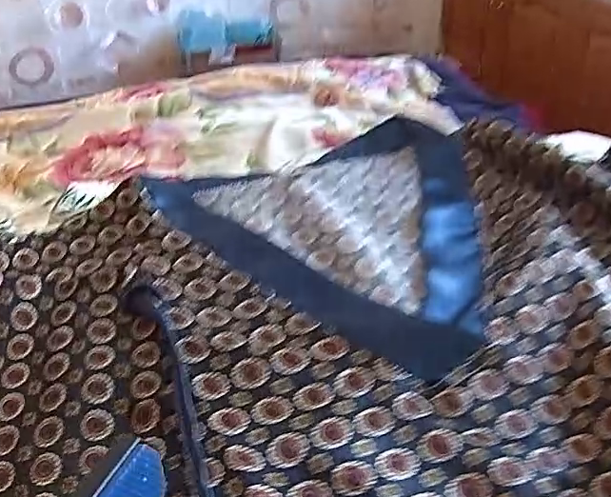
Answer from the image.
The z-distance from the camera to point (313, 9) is 2.0m.
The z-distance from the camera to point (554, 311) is 0.3m.
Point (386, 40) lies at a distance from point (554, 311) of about 2.1m.
